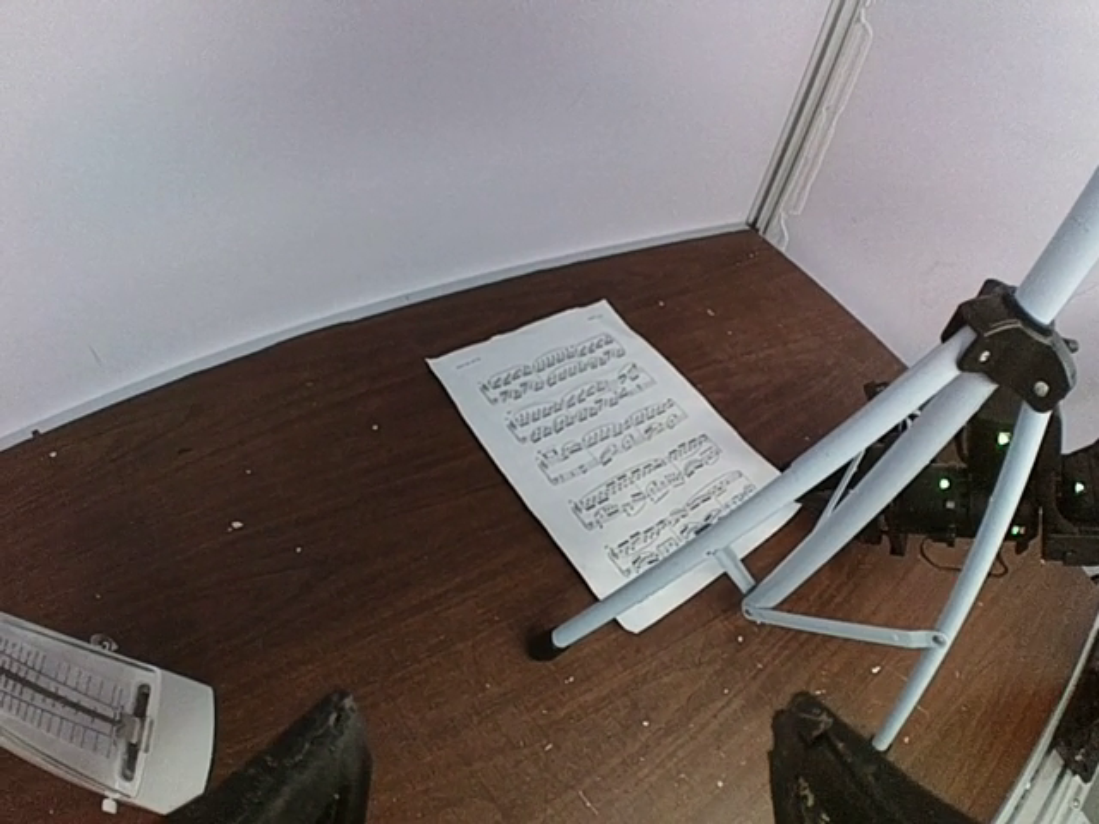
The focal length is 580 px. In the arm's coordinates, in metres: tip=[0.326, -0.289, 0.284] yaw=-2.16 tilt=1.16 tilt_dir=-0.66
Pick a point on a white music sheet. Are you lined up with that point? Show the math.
White music sheet: pixel (605, 438)
Going straight down, the gripper lands at: (495, 813)
Gap right in the picture ≈ 0.071 m
Gap up in the picture ≈ 0.298 m
Picture right, in the arm's axes = (cos(yaw), sin(yaw)) = (cos(-2.16), sin(-2.16)) = (-0.556, -0.831)
Picture up, in the arm's axes = (-sin(yaw), cos(yaw)) = (0.831, -0.556)
Move = gap right · picture right + gap up · picture up = 0.071 · (-0.556, -0.831) + 0.298 · (0.831, -0.556) = (0.208, -0.225) m
Target = tip + move = (0.326, -0.289) + (0.208, -0.225) = (0.534, -0.514) m
Length of the move = √(0.208² + (-0.225)²) = 0.306 m
Lined up (within 0.02 m)? 0.306 ≥ 0.02, so no
